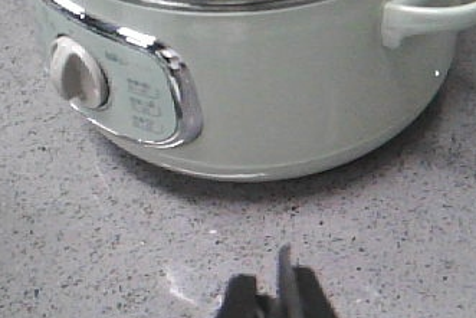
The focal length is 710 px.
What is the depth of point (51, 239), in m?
0.39
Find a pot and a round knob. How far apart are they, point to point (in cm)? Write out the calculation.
Pot: pixel (256, 84), depth ≈ 32.7 cm
Round knob: pixel (78, 76), depth ≈ 35.5 cm
Offset in the image plane ≈ 8.9 cm
Depth offset = 35.5 - 32.7 = 2.8 cm
Total distance = √(offset in the image plane² + depth offset²) = √(8.9² + 2.8²) = 9.3 cm
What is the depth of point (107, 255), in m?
0.38
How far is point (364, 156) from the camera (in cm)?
41.9
